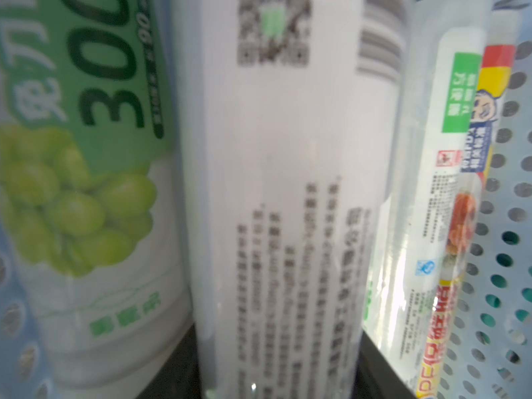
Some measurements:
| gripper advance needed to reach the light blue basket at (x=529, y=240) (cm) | 4.6 |
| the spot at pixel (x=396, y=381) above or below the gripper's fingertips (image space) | below |
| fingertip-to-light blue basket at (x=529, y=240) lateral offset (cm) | 15.7 to the right |
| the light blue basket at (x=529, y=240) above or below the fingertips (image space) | above |
